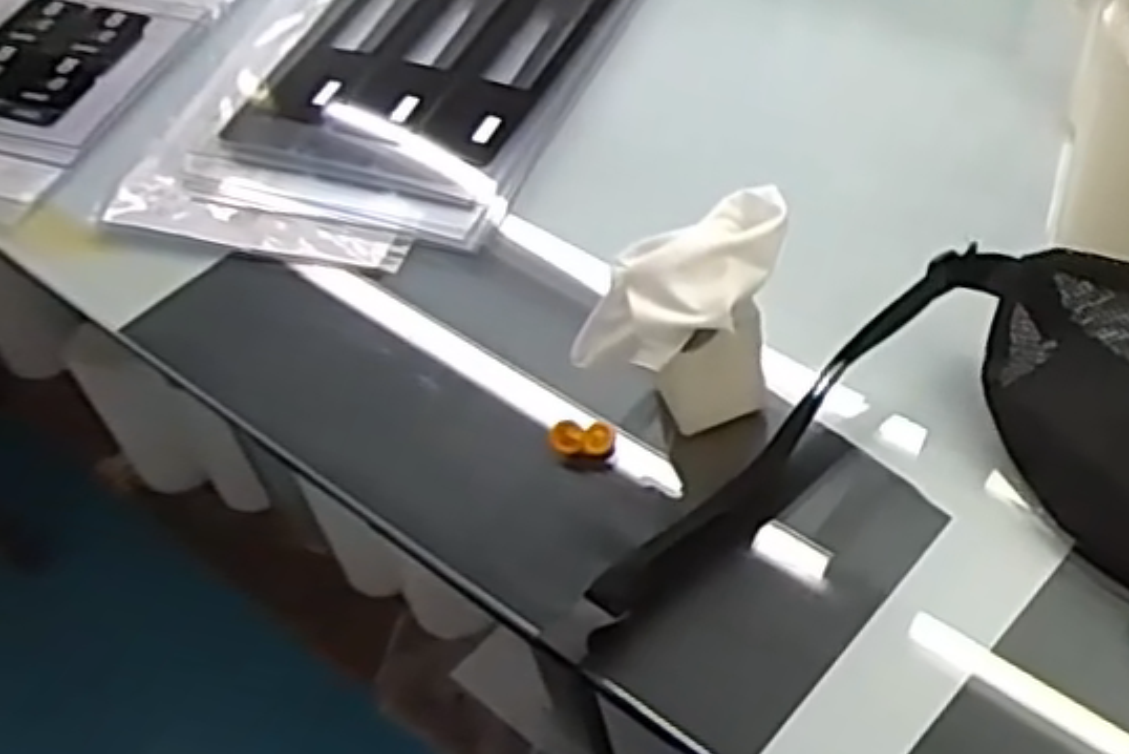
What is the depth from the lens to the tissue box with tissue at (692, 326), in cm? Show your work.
Opposite edges: (720, 199), (718, 427)
Real size across the view ≈ 11.9 cm
Size in the image = √((720 − 718)² + (427 − 199)²) = 228 px
Focal length ≈ 1230 px
Depth = focal length × real size ÷ size in the image = 1230 × 11.9 ÷ 228 = 64.2 cm
